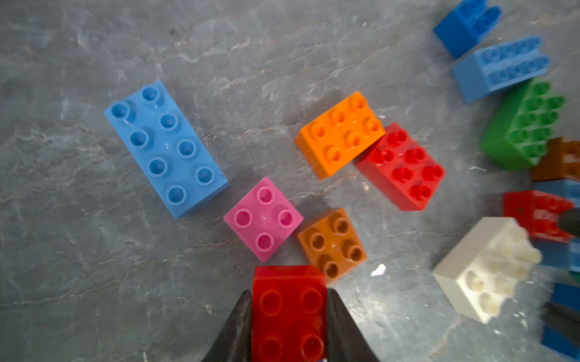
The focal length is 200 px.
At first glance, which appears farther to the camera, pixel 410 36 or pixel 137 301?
pixel 410 36

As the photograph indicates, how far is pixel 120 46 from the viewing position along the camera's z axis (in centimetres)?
12.6

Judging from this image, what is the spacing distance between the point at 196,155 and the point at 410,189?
0.430 feet

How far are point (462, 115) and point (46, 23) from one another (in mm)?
295

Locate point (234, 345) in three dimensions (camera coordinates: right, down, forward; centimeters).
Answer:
(-1.6, 4.7, 6.3)

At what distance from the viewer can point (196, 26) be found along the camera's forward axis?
13.6 cm

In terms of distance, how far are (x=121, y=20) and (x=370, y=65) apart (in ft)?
0.566

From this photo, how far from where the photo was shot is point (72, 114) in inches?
4.60

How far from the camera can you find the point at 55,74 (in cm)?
11.8

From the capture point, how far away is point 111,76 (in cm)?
12.3

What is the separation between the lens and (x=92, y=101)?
120 mm

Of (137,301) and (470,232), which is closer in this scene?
(137,301)

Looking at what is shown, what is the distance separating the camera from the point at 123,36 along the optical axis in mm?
127

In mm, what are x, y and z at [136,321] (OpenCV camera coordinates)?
(-83, 70, 110)

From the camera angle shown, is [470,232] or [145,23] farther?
[470,232]

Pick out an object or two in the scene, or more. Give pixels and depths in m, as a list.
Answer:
- orange oblong brick (338, 134): 0.124 m
- brown square brick (332, 242): 0.115 m
- long light blue brick (164, 146): 0.105 m
- red oblong brick (401, 166): 0.132 m
- pink square brick (264, 217): 0.111 m

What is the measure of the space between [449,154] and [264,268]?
16.5cm

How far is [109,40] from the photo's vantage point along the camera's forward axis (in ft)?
0.411
